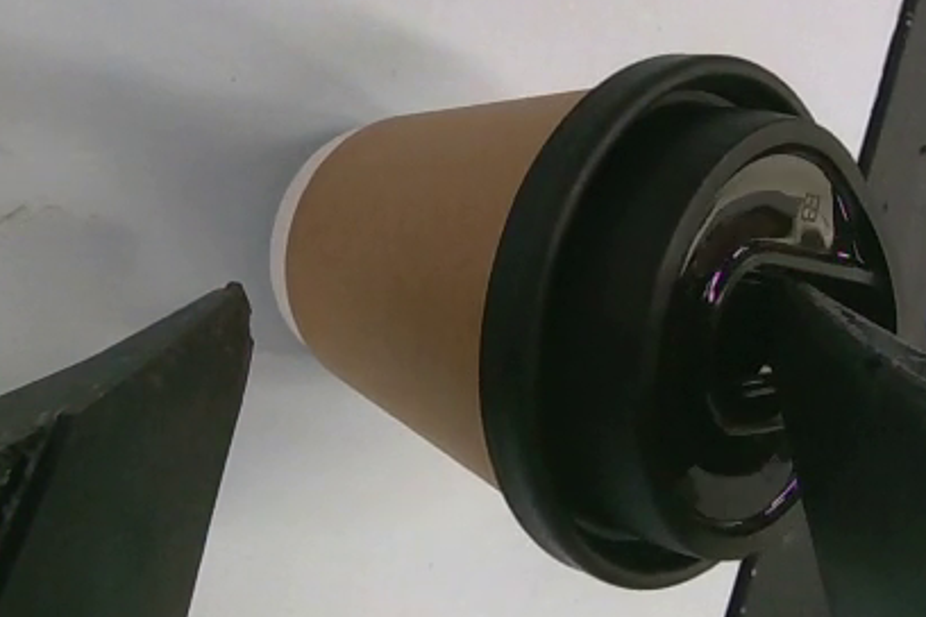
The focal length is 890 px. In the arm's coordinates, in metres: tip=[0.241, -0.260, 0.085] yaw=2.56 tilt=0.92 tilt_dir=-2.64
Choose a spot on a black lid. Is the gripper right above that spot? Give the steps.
Black lid: pixel (691, 182)
Going straight down, the gripper lands at: (503, 311)
Error right in the image ≈ 0.011 m
Error up in the image ≈ 0.023 m
Image right, in the arm's axes = (cos(yaw), sin(yaw)) = (cos(2.56), sin(2.56)) = (-0.836, 0.549)
Image up, in the arm's axes = (-sin(yaw), cos(yaw)) = (-0.549, -0.836)
Move = error right × image right + error up × image up = 0.011 × (-0.836, 0.549) + 0.023 × (-0.549, -0.836) = (-0.022, -0.013) m
Goal = tip + move = (0.241, -0.260) + (-0.022, -0.013) = (0.219, -0.273) m
Distance to move = √((-0.022)² + (-0.013)²) = 0.026 m
Lined up (within 0.02 m)? 0.026 ≥ 0.02, so no
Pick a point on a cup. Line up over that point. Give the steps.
Cup: pixel (539, 277)
Going straight down, the gripper lands at: (503, 311)
Error right in the image ≈ -0.009 m (measured parallel to the ground, though from here the point appears right of the landing spot)
Error up in the image ≈ 0.011 m
Image right, in the arm's axes = (cos(yaw), sin(yaw)) = (cos(2.56), sin(2.56)) = (-0.836, 0.549)
Image up, in the arm's axes = (-sin(yaw), cos(yaw)) = (-0.549, -0.836)
Move = error right × image right + error up × image up = -0.009 × (-0.836, 0.549) + 0.011 × (-0.549, -0.836) = (0.001, -0.014) m
Goal = tip + move = (0.241, -0.260) + (0.001, -0.014) = (0.242, -0.274) m
Distance to move = √(0.001² + (-0.014)²) = 0.014 m
Lined up to begin with (within 0.02 m)? 0.014 < 0.02, so yes
